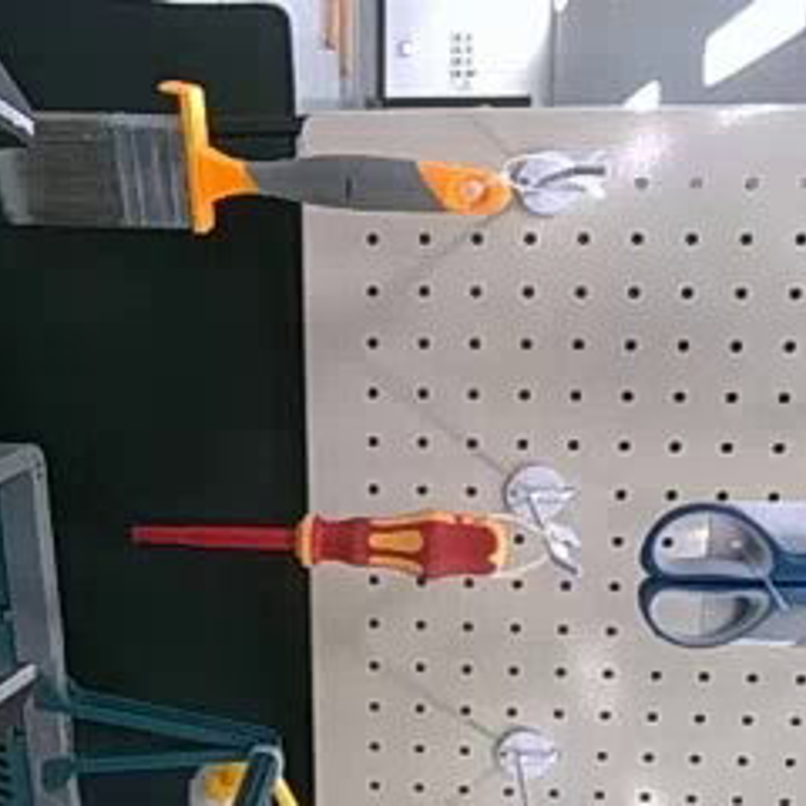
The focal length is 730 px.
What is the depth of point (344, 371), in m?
0.424
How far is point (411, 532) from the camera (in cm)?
34.9
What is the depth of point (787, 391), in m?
0.406
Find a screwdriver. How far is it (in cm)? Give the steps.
Location: (434, 545)
Endpoints: (172, 544), (508, 544)
Size in pixels = 508 - 172 = 336 px
Physical size ≈ 16.6 cm
Distance = focal length * physical size / size in pixels = 730 * 16.6 / 336 = 36.1 cm
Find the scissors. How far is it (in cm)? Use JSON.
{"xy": [723, 572], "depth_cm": 34.3}
